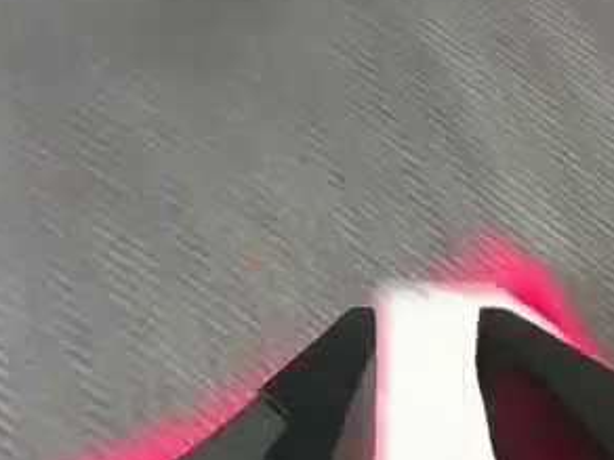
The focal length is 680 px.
how far away is the spot at pixel (x=154, y=330) from the camera in this shot
Report lengths in cm.
Roughly 18.8 centimeters

Tell me the distance from the viewpoint to the spot at pixel (x=331, y=192). Report lengths in cm.
Roughly 20.1 centimeters

Say the depth of the spot at pixel (x=297, y=93). Report lengths in cm.
Roughly 20.9 centimeters

is the spot at pixel (x=200, y=385) closer than 40 centimeters to the camera
(yes/no)
Yes

